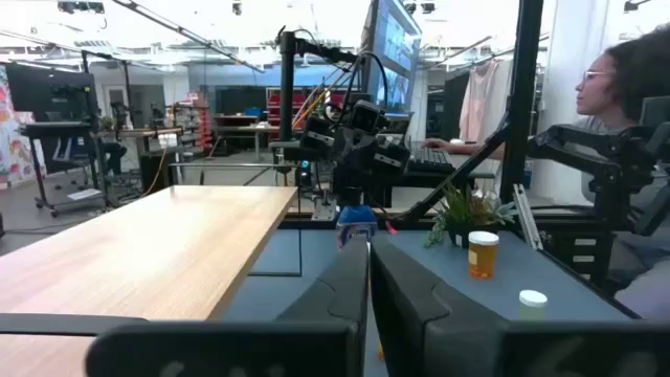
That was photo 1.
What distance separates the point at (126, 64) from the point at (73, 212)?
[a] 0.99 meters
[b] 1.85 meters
[b]
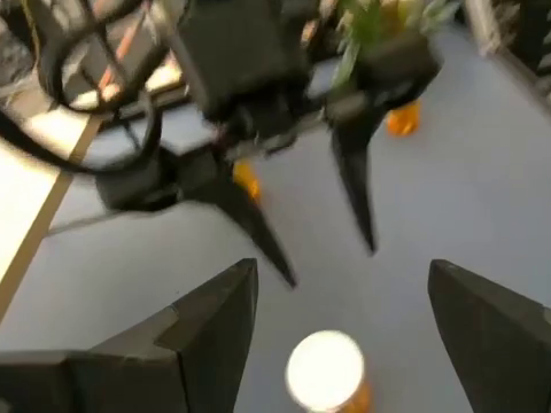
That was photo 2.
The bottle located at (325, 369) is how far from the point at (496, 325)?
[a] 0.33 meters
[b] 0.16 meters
[b]
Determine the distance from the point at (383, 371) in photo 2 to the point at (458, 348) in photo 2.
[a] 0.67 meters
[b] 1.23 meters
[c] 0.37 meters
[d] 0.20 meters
[d]
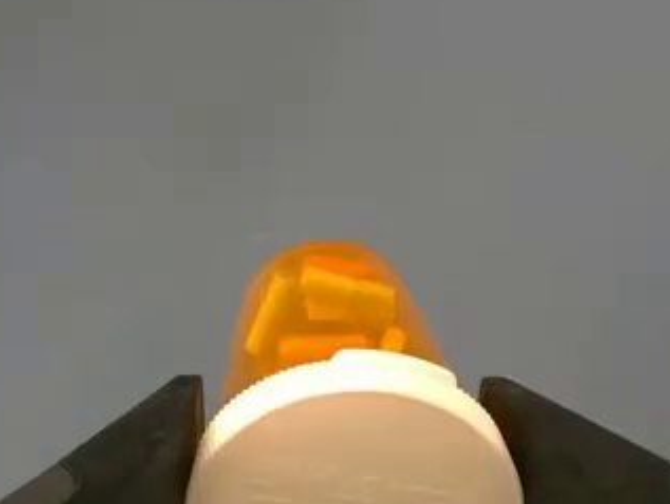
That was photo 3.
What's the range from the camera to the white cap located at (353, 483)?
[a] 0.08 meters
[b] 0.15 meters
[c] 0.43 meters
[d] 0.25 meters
[a]
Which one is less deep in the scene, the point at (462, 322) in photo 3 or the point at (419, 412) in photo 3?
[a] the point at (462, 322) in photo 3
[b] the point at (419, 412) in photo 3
[b]
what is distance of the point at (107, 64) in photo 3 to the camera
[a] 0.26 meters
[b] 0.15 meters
[a]
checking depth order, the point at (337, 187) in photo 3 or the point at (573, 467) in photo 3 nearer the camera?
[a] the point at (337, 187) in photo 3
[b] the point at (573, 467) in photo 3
[b]
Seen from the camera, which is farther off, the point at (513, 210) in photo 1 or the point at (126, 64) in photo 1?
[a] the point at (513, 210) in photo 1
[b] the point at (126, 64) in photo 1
[b]
